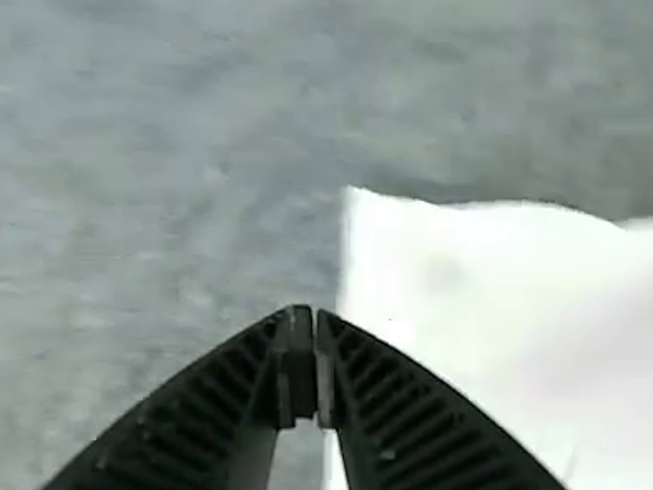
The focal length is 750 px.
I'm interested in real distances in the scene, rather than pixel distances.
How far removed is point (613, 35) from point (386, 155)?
0.062m

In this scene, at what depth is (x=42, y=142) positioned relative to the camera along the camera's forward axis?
0.185 meters

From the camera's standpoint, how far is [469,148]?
18.5 cm

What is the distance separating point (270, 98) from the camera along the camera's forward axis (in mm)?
185

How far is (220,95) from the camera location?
185mm

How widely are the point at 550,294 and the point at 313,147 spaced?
0.222 ft

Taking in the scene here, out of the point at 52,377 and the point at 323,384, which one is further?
the point at 52,377

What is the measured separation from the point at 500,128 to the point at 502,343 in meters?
0.052

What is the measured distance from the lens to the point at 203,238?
18.7 cm

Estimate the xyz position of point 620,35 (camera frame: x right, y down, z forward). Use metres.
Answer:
(0.071, -0.051, 0.181)

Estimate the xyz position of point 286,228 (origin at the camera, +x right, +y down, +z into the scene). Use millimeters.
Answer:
(-10, -4, 187)

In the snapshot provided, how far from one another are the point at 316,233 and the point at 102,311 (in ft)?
0.183

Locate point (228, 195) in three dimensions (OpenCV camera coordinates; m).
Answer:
(-0.024, -0.012, 0.187)

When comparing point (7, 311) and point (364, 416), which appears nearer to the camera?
point (364, 416)

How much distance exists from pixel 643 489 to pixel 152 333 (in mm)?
126

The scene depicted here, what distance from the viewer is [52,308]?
188 millimetres

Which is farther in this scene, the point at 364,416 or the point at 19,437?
the point at 19,437

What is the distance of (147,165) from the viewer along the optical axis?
0.611ft

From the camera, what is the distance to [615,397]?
0.185m

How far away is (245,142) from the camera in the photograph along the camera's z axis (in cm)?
18.6

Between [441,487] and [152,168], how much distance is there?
0.399 feet
